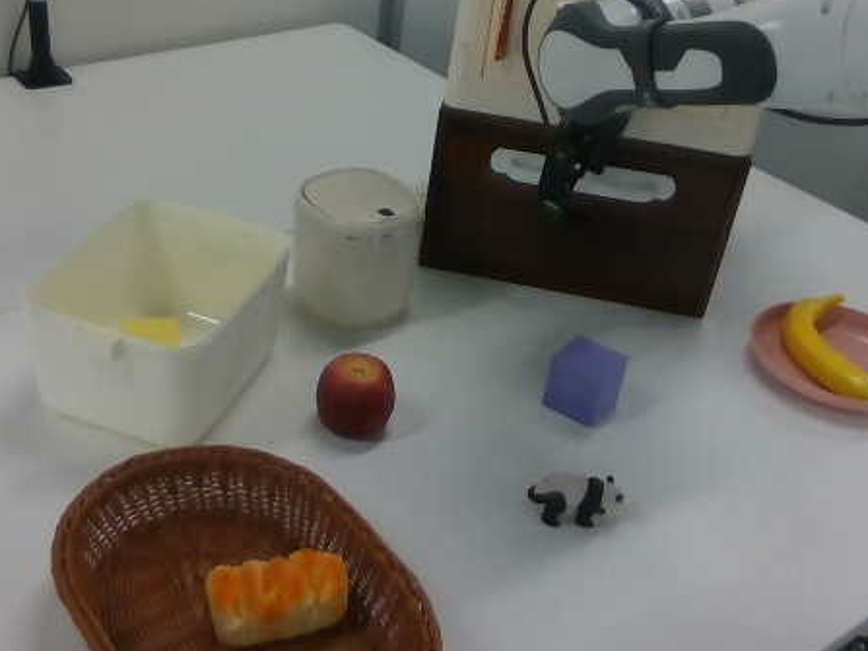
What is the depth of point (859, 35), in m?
0.765
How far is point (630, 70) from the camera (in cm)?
92.3
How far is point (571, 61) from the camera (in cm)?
97.1
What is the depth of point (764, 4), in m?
0.832
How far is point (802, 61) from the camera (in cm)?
80.9
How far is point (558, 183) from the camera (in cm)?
119.5
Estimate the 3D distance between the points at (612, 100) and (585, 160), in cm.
25.7
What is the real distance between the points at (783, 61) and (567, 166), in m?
0.371
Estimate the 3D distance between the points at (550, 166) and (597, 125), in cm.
6.1
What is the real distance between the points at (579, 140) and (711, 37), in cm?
34.4
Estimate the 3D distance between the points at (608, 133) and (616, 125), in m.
0.011
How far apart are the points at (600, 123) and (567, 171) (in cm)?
5.7
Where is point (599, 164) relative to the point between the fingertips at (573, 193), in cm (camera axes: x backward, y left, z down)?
-1.2, -3.0, -3.3
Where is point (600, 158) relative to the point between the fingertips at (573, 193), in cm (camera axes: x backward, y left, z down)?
-0.5, -3.1, -3.9
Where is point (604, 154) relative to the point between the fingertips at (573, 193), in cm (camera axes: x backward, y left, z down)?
0.2, -3.4, -4.2
